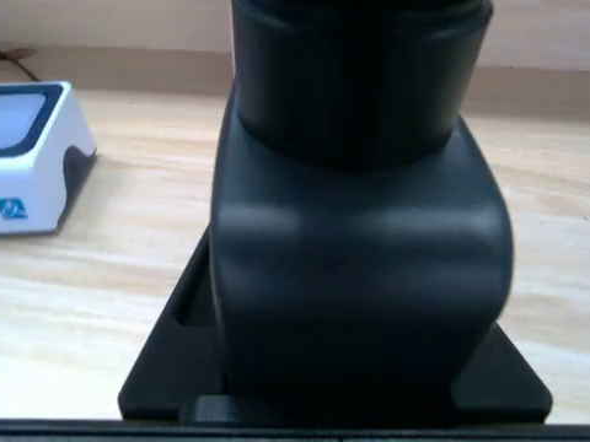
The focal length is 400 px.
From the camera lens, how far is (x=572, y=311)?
24.6cm

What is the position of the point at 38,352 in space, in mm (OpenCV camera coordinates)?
(-142, 73, 218)

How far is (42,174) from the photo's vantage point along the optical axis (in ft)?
0.850

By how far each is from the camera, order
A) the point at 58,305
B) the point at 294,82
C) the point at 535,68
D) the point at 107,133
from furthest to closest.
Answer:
the point at 535,68
the point at 107,133
the point at 58,305
the point at 294,82

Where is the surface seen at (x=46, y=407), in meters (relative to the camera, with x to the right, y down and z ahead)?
(-0.124, 0.093, 0.197)

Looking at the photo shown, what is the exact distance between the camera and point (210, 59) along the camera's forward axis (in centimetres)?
50.4

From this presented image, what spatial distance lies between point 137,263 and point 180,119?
18.6 centimetres

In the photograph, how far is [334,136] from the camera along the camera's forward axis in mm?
52

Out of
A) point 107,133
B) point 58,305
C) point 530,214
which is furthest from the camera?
point 107,133

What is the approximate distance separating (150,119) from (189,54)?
16.6 cm

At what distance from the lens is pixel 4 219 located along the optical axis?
0.862ft

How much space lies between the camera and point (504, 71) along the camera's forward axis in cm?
47.2

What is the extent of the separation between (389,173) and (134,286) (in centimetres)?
23.1

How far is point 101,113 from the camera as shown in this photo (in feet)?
1.339

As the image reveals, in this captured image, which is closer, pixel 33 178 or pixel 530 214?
pixel 33 178

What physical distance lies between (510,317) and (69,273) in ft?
0.901

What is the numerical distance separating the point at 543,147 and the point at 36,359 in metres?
0.418

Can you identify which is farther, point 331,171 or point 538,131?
point 538,131

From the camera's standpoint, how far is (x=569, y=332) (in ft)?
0.777

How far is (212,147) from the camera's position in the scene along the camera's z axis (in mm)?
362

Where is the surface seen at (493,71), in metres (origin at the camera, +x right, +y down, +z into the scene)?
(0.231, -0.174, 0.473)

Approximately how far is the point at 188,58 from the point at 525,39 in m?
0.398
